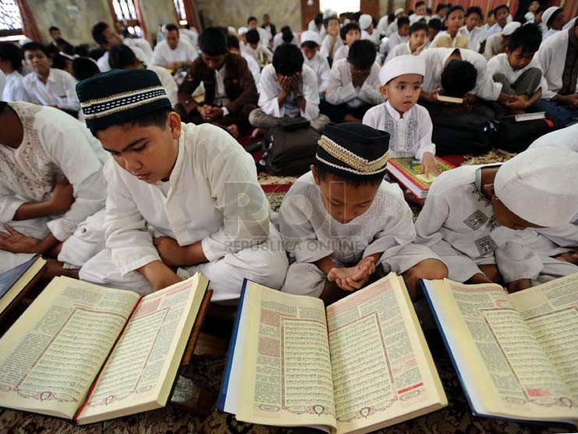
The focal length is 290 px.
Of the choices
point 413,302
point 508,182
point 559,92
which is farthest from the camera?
point 559,92

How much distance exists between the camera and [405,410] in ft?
2.08

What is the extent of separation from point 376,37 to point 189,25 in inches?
334

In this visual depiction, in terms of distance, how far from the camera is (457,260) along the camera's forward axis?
123 centimetres

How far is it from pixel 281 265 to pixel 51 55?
5.44 m

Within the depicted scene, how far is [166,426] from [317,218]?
947mm

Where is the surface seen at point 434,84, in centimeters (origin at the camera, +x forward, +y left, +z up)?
(320, -162, 147)

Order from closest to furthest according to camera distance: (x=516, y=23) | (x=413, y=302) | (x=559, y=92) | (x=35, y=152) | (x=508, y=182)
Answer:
(x=508, y=182) → (x=413, y=302) → (x=35, y=152) → (x=559, y=92) → (x=516, y=23)

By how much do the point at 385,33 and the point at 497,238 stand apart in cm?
984

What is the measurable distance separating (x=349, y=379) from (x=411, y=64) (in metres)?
2.06

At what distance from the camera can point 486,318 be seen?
81cm

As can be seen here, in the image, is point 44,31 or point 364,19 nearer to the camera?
point 44,31

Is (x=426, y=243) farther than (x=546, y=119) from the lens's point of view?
No

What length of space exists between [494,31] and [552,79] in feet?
16.8

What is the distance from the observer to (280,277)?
1.27m

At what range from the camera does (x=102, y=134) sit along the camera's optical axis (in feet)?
3.00

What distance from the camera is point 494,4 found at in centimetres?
915

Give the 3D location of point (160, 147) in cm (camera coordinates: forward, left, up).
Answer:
(101, 45, 24)

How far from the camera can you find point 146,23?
33.7ft

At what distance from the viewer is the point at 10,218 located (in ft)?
4.88

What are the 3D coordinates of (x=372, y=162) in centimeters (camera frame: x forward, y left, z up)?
(95, -28, 18)

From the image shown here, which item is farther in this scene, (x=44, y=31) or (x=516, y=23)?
(x=44, y=31)

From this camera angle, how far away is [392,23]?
8739mm
